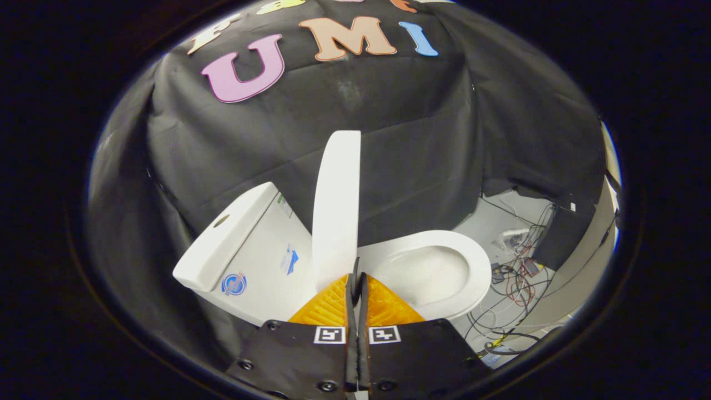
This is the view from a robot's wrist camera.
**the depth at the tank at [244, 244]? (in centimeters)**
26.6

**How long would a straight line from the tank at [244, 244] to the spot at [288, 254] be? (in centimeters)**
13.7

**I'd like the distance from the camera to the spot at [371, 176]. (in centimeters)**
71.4

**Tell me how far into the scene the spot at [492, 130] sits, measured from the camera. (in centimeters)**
82.8

